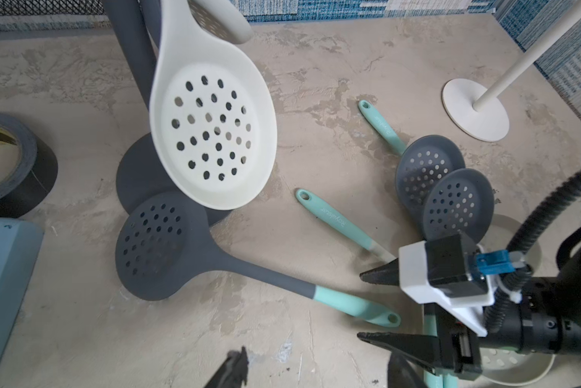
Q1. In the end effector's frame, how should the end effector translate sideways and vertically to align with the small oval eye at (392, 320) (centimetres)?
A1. Right by 8.6 centimetres, then down by 14.1 centimetres.

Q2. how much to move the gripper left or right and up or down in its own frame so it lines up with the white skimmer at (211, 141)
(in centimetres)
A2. Left by 7.2 centimetres, then up by 5.2 centimetres.

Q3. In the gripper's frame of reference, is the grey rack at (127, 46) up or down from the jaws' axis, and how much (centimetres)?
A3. Up by 10.5 centimetres.

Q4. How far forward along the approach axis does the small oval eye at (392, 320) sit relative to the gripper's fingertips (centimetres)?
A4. 14.8 centimetres.

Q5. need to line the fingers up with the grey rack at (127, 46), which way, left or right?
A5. Left.

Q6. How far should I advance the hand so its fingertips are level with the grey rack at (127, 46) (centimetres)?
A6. 13.2 centimetres.

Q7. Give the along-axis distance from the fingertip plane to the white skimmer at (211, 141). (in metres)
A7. 0.117 metres.

